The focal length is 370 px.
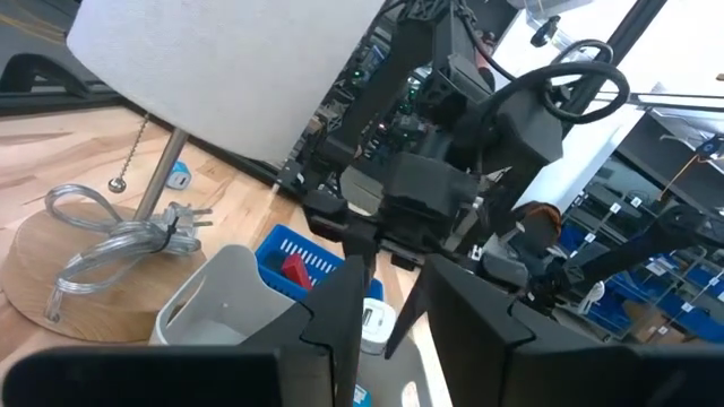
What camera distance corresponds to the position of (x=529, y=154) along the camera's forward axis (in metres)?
0.27

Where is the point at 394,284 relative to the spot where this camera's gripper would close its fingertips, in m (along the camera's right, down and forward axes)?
(0.043, 0.118, 0.543)

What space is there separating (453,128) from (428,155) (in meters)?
0.03

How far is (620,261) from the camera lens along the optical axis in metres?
0.72

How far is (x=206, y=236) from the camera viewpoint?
458 mm

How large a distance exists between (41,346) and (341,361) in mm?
277

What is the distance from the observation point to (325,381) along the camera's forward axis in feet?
0.17

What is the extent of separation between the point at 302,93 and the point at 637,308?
5809 millimetres

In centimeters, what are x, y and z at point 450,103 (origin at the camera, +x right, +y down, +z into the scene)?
(7.8, -9.4, 33.2)

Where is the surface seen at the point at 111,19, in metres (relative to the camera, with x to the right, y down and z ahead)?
(-0.135, -0.100, 0.193)

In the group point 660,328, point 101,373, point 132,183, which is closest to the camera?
point 101,373

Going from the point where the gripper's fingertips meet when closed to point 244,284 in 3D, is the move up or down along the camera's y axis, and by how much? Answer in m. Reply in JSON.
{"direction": "down", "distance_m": 0.050}

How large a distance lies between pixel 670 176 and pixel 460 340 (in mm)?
5029

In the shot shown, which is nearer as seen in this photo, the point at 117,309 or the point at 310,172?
the point at 117,309

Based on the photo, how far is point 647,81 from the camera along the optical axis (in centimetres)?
331.5

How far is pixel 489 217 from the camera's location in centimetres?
77.4

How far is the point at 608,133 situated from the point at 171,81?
14.984ft

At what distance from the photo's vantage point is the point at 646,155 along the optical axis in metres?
3.87

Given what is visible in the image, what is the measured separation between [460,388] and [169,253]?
314 millimetres

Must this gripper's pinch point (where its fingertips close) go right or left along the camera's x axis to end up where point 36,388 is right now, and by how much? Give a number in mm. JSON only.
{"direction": "left", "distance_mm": 42}

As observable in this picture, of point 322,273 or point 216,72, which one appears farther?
point 322,273

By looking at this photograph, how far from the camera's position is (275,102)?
0.740 feet

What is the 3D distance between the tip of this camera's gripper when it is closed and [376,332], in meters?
0.17

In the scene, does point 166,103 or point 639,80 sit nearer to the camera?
point 166,103

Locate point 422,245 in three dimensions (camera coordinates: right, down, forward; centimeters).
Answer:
(4.7, 3.1, 29.7)

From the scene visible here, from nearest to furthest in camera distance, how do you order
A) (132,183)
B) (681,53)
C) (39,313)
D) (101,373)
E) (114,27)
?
(101,373) < (114,27) < (39,313) < (132,183) < (681,53)

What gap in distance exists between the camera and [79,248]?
11.18 inches
